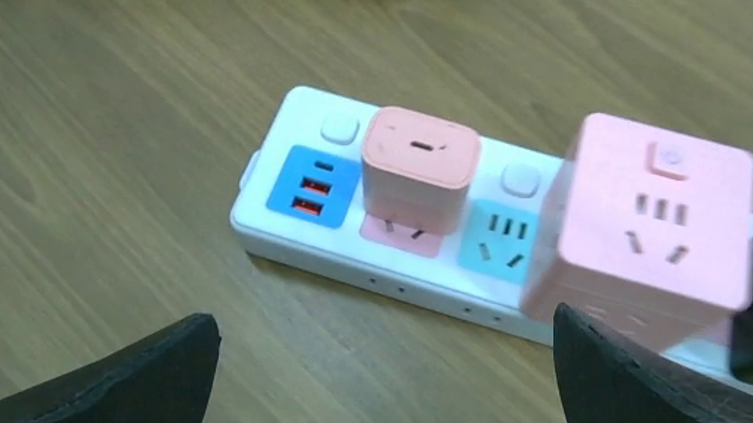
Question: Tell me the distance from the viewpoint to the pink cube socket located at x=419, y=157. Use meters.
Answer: 0.207 metres

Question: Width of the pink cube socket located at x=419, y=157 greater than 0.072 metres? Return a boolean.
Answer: False

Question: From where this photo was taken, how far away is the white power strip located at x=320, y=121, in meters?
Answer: 0.261 metres

